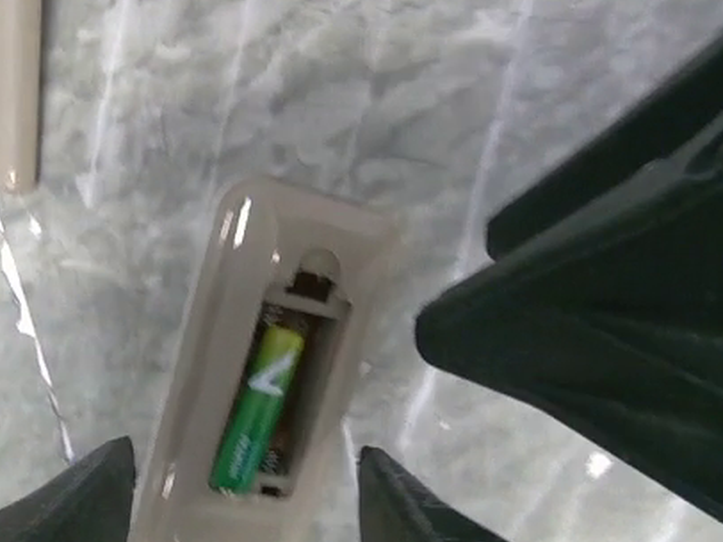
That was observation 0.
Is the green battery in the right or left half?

left

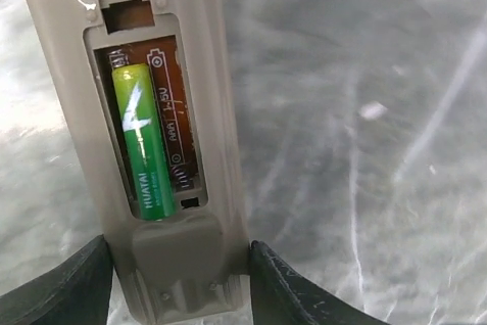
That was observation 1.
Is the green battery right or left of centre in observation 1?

left

